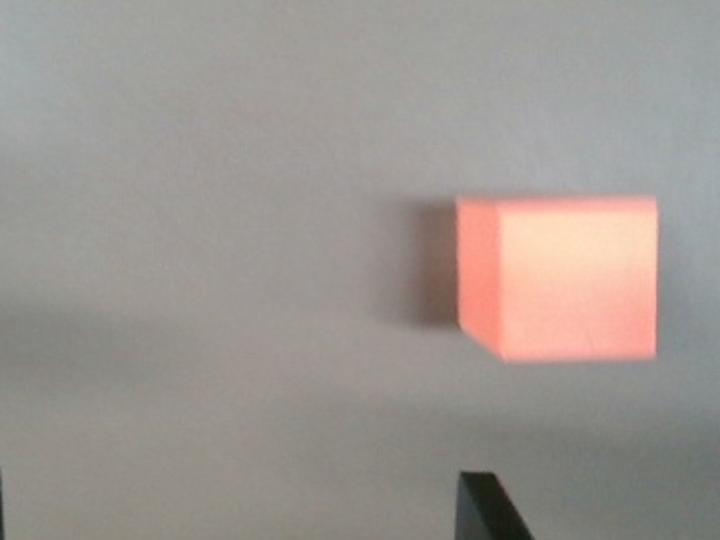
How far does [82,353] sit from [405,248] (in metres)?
0.155

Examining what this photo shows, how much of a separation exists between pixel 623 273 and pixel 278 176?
0.489 feet

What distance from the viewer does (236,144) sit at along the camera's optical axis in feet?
1.122

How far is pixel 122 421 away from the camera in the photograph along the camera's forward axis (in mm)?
351

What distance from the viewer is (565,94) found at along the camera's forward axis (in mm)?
359

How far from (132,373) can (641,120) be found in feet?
0.855

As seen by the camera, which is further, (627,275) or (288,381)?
(288,381)

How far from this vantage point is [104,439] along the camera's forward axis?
0.350 m

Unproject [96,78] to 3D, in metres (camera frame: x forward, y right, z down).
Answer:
(0.330, -0.117, -0.085)

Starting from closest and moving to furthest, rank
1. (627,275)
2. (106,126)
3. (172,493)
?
(627,275) < (106,126) < (172,493)

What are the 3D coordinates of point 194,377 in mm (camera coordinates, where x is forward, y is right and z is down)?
(353, -76, 49)

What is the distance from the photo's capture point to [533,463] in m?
0.380

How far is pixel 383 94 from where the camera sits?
0.348m

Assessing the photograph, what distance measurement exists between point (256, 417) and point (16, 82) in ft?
0.612

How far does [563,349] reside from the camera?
31.2 centimetres

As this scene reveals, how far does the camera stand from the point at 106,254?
340 millimetres

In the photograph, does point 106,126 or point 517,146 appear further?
point 517,146

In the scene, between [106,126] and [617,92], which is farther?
[617,92]

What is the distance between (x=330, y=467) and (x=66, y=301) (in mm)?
143

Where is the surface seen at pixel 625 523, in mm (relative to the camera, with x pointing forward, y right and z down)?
(389, 125, 120)

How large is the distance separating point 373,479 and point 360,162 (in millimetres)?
148

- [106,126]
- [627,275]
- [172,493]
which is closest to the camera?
[627,275]

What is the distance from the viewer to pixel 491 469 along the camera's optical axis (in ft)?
1.237
